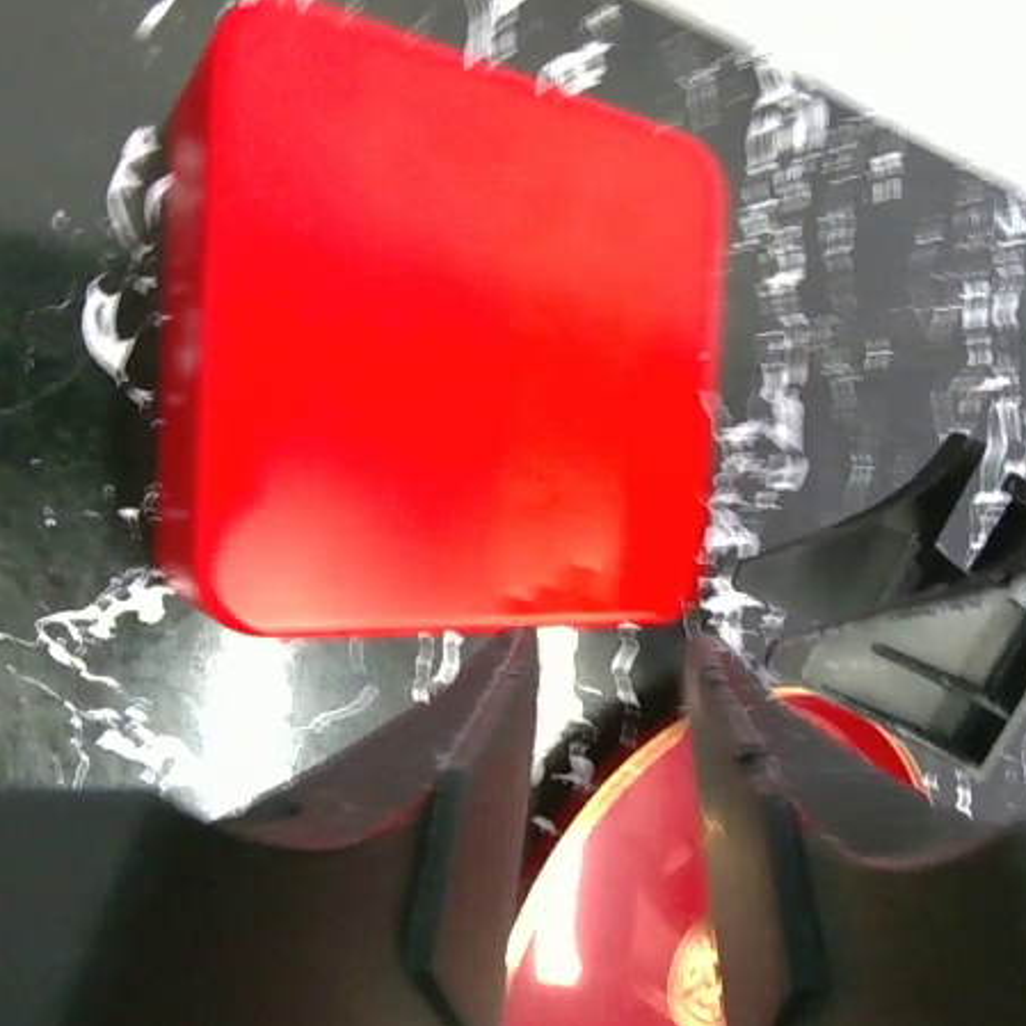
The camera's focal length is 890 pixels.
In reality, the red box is 19.3 cm wide.
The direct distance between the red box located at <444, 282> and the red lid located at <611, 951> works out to 30.8 cm.
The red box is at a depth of 27.9 cm.
